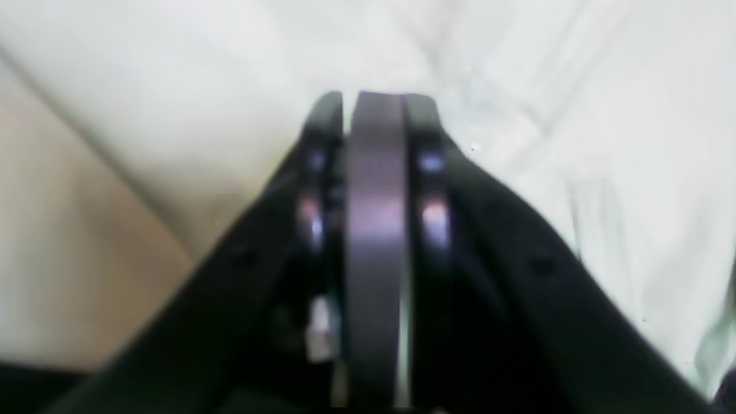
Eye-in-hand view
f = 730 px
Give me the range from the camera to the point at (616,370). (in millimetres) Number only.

69

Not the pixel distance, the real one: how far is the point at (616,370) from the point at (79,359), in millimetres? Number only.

163

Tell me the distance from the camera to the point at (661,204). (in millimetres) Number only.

182

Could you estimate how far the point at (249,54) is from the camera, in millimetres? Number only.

182

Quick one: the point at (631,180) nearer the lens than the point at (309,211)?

No

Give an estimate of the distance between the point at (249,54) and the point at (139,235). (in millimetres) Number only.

55

